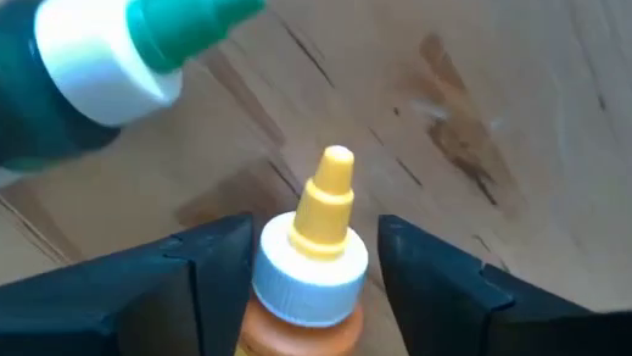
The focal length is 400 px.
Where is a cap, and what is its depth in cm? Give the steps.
Position in the image: (313, 254)
Endpoints: (297, 325), (337, 146)
Apparent size = √((337 − 297)² + (325 − 146)²) = 183 px
True size ≈ 4.2 cm
Distance = focal length × true size ÷ apparent size = 400 × 4.2 ÷ 183 = 9.2 cm
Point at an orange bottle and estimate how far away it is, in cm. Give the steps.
Position in the image: (302, 327)
Endpoints: (257, 256), (363, 279)
Apparent size = √((363 − 257)² + (279 − 256)²) = 108 px
True size ≈ 2.5 cm
Distance = focal length × true size ÷ apparent size = 400 × 2.5 ÷ 108 = 9.3 cm
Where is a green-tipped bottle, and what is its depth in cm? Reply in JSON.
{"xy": [17, 89], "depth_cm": 7.5}
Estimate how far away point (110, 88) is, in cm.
7.8
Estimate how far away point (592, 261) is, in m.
0.117
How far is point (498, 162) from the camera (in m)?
0.106
